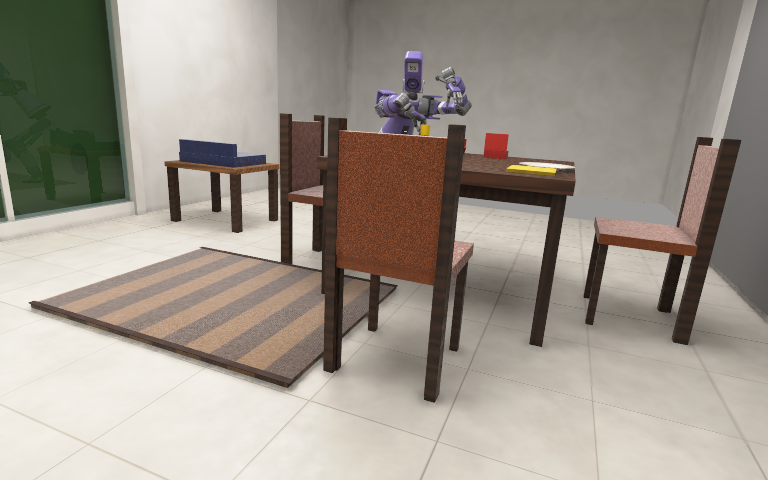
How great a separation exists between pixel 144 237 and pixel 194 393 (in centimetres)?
212.8

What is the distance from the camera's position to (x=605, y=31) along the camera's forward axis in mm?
5857

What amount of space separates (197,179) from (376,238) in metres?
3.59

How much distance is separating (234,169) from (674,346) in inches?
117.04

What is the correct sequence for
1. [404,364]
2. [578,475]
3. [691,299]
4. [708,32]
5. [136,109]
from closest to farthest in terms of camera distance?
[578,475] → [404,364] → [691,299] → [136,109] → [708,32]

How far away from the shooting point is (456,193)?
4.444 ft

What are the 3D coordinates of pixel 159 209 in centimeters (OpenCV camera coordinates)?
(-207.9, -28.2, 411.6)

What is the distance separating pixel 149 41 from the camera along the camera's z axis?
376.6 centimetres

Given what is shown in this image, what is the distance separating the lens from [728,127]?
333.5cm

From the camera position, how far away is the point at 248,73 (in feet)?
16.23

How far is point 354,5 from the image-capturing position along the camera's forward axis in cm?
704.4

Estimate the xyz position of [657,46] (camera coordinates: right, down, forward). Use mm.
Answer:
(3496, -2474, 5682)

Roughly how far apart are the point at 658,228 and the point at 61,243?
12.000ft

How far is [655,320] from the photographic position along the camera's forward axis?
2.31 metres

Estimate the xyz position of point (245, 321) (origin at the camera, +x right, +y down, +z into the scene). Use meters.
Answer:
(-0.621, 0.365, 1.992)

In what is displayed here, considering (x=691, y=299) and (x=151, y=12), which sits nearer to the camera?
(x=691, y=299)

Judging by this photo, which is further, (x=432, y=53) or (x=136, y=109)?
(x=432, y=53)

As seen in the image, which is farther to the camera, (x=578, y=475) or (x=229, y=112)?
(x=229, y=112)

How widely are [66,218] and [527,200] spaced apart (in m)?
3.34

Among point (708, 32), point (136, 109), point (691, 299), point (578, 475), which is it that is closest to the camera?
point (578, 475)

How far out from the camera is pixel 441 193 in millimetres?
1359

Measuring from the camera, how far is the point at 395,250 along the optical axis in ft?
4.80

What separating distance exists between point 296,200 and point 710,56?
502.3 centimetres
